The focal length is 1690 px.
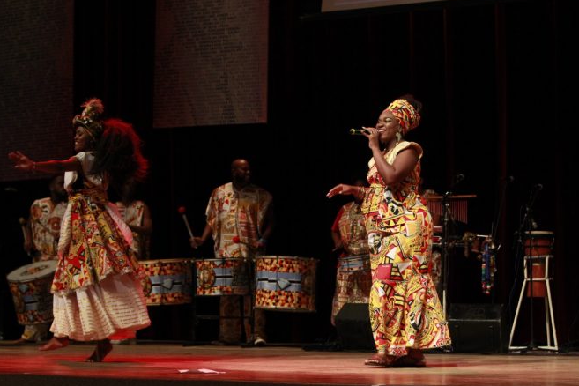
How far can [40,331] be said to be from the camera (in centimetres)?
1480

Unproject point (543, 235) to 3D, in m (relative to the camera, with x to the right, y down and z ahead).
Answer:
(1.88, 0.32, 12.53)

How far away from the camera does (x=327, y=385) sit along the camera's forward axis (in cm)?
597

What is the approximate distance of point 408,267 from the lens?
27.0ft

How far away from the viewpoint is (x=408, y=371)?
7753mm

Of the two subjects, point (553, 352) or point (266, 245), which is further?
point (266, 245)

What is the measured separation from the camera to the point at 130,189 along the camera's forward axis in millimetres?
14907

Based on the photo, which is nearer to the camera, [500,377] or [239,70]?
[500,377]

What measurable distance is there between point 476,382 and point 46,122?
35.8ft

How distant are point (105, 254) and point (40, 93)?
27.5 feet

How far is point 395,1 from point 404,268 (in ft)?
17.0

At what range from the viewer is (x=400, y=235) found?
27.0 feet

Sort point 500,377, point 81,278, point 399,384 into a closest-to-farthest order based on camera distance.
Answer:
1. point 399,384
2. point 500,377
3. point 81,278

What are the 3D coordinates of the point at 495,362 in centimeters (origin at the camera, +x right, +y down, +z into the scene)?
(119, 98, 970)

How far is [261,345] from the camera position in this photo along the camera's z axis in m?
13.6

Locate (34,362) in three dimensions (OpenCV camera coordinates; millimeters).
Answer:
(-1390, 926, 9204)

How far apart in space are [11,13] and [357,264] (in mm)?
6094

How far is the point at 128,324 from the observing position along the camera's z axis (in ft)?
29.3

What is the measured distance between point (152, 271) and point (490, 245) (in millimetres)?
2937

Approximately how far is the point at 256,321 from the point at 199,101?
8.36ft

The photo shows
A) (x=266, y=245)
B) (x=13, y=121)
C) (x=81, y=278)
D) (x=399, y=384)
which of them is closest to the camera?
(x=399, y=384)

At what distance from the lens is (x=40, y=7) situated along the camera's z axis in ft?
56.3

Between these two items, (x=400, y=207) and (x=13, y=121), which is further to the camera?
(x=13, y=121)
